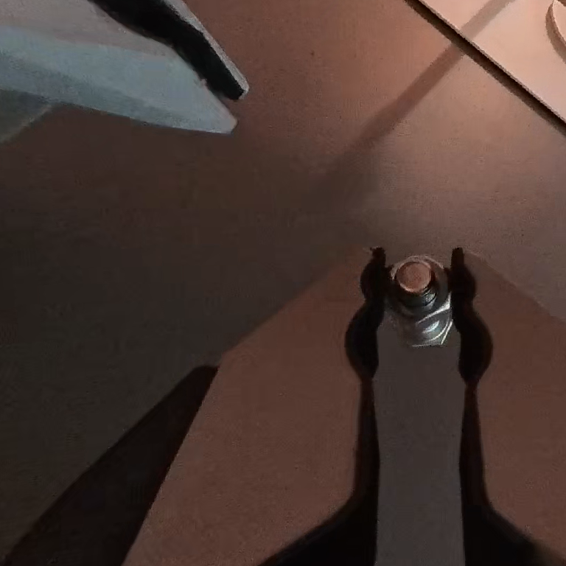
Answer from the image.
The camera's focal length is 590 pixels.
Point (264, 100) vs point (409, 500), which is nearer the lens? point (409, 500)
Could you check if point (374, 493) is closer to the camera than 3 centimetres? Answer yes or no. no
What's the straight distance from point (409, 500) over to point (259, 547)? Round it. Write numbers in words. thirteen centimetres
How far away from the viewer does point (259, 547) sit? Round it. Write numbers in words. seven centimetres
